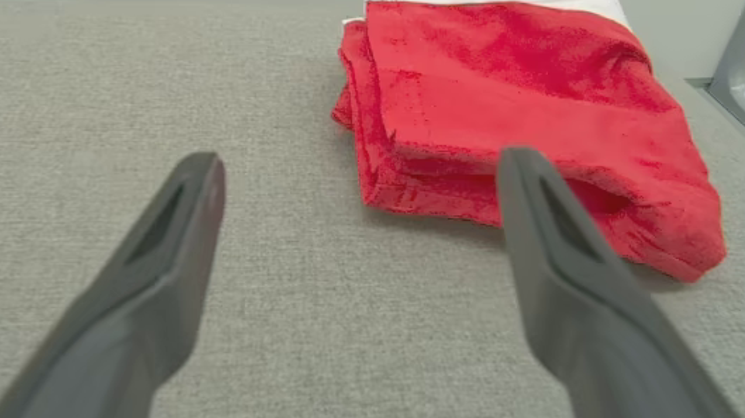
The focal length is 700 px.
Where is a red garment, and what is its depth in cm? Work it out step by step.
Position in the image: (476, 76)
Opposite edges: (348, 78), (701, 162)
Span in the image = √((701 - 348)² + (162 - 78)²) = 363 px
Real span ≈ 15.4 cm
Distance = focal length · real span / span in the image = 700 · 15.4 / 363 = 29.7 cm
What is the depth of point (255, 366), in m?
0.23
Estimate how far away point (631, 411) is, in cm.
6.7
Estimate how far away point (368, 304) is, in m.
0.25
